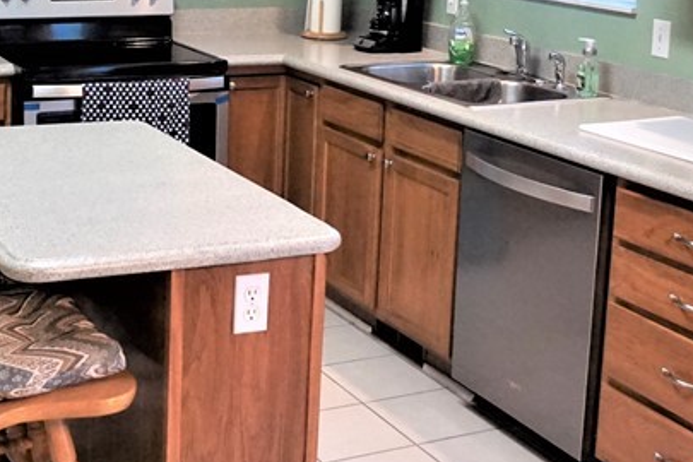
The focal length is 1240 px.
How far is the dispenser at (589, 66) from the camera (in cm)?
392.1
